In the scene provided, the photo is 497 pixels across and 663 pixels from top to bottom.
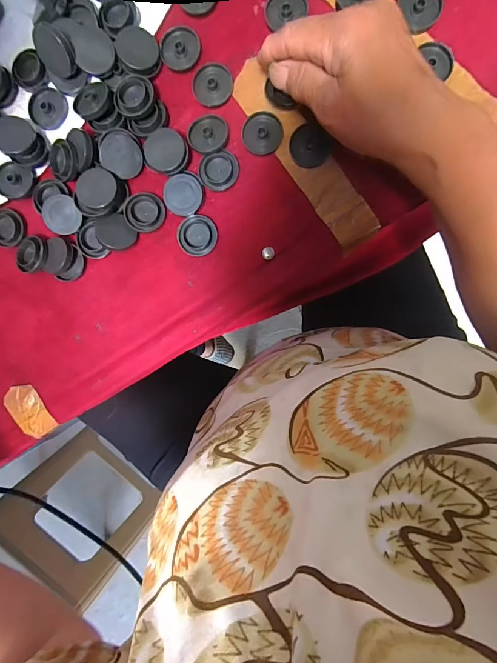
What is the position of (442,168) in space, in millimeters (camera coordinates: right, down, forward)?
(115, -97, 205)

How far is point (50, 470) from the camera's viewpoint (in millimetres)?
834

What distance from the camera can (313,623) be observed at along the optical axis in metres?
0.137

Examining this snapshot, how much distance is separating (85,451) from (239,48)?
94.4 cm

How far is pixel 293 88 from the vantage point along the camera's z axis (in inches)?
9.15

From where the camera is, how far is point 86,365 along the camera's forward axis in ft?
1.035

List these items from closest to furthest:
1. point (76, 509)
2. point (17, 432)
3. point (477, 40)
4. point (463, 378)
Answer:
point (463, 378) → point (477, 40) → point (17, 432) → point (76, 509)

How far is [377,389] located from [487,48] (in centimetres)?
28.0

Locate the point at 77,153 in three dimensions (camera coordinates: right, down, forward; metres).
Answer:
(-0.143, -0.148, 0.287)

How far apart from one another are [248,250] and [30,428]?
26.2 centimetres

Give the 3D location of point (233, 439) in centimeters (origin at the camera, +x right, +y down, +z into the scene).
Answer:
(-1.0, 7.2, 23.0)

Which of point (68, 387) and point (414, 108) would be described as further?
point (68, 387)

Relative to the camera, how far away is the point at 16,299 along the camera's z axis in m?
0.318

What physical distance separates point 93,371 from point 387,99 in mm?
302

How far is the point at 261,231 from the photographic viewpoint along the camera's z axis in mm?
289

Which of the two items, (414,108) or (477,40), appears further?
(477,40)

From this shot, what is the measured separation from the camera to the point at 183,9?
0.283 metres

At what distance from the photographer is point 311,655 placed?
0.423 feet

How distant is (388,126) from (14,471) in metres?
1.338

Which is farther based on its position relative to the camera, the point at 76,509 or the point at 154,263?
the point at 76,509

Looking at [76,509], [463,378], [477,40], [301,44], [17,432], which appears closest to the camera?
[463,378]

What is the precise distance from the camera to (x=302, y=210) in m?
0.284

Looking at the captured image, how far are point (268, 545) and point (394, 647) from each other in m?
0.073
